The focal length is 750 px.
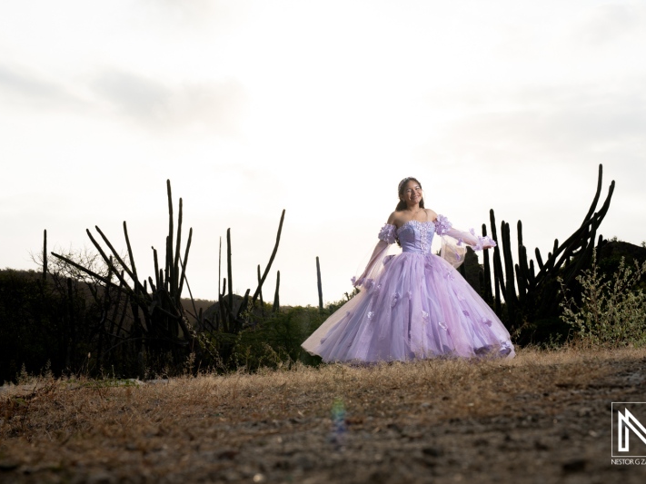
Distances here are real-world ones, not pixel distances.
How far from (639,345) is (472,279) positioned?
690 cm

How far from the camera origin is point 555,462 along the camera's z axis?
336 centimetres

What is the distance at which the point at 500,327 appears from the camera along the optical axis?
8.76m

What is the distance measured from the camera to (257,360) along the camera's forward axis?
11.4m

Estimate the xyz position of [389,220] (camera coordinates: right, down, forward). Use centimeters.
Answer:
(86, -28, 964)

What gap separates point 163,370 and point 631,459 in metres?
10.6

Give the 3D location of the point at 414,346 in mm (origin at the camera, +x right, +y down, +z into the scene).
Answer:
(1009, 1150, 8230)

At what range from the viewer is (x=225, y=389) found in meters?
7.40

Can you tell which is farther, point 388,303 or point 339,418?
point 388,303

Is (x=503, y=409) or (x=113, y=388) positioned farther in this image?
(x=113, y=388)

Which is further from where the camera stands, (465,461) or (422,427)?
(422,427)

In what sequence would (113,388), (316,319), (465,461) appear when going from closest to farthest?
(465,461) → (113,388) → (316,319)

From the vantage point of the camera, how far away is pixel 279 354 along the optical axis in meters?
11.4

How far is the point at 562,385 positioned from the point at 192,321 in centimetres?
1304

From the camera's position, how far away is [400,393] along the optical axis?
5.88 metres

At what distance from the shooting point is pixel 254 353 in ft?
38.2

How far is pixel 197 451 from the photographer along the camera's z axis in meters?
4.09

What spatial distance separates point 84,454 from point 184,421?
1.56 meters

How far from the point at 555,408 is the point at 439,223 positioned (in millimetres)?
5161

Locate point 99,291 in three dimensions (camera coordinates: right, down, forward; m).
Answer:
(-6.02, 1.32, 20.14)

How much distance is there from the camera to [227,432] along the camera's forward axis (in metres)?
4.81

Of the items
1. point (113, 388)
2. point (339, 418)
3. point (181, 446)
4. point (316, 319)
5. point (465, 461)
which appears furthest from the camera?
point (316, 319)

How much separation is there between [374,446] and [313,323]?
7.91 metres
